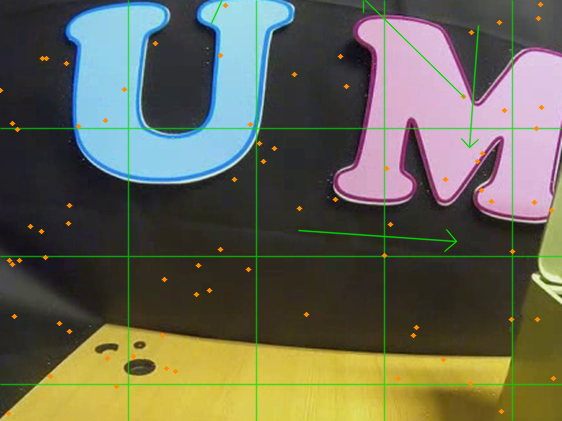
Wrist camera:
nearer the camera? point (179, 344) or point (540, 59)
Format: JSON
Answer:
{"result": "point (540, 59)"}
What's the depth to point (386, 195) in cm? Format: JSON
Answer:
{"result_cm": 55.7}
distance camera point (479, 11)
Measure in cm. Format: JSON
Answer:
{"result_cm": 47.1}
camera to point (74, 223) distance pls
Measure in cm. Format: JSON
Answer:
{"result_cm": 60.5}
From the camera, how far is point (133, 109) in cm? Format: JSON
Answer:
{"result_cm": 53.8}
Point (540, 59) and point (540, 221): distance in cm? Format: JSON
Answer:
{"result_cm": 28.0}
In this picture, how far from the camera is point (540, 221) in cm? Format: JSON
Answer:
{"result_cm": 53.9}
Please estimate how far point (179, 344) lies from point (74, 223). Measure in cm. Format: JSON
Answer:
{"result_cm": 30.8}
